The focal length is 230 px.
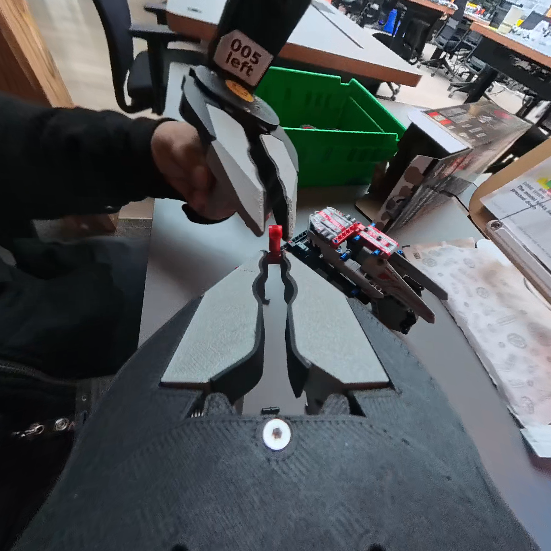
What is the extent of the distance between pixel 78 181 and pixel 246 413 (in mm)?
294

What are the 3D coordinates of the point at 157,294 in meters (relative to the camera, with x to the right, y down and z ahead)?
(-0.129, 0.021, 0.254)

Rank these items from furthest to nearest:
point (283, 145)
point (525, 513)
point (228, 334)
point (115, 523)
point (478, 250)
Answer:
point (478, 250), point (525, 513), point (283, 145), point (228, 334), point (115, 523)

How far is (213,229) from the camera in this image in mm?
320

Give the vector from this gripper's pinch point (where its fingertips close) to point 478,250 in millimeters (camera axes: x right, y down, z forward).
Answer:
(334, -27, 226)

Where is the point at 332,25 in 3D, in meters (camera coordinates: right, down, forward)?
(0.218, -0.964, 0.890)

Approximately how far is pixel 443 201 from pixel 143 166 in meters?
0.530

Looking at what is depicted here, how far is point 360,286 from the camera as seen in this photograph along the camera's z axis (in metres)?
0.258

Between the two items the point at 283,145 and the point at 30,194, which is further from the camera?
the point at 30,194

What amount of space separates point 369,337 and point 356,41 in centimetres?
114.3

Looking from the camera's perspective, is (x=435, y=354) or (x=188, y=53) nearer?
(x=435, y=354)

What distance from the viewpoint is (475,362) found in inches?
11.37

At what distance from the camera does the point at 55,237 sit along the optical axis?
97.9cm

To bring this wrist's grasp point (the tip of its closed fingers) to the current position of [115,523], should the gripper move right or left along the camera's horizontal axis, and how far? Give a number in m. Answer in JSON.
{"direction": "left", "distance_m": 0.026}

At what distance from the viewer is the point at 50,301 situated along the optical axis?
0.730 feet

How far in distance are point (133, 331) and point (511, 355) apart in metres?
0.463

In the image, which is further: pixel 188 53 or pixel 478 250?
pixel 188 53

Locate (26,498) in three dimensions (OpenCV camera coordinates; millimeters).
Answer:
(-201, 179, 186)

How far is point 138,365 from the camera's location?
6.8cm

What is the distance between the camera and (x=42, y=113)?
23.4 cm

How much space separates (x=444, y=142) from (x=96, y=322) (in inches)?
17.56

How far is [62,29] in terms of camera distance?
7.536ft

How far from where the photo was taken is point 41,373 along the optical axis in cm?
19.4

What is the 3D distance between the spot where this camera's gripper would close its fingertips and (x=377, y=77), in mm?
879

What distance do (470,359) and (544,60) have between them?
203.0 cm

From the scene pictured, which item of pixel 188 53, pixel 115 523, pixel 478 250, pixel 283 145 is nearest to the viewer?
pixel 115 523

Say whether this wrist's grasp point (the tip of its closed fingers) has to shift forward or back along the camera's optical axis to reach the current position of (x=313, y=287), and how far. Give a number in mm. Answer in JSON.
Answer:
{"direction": "back", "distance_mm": 50}
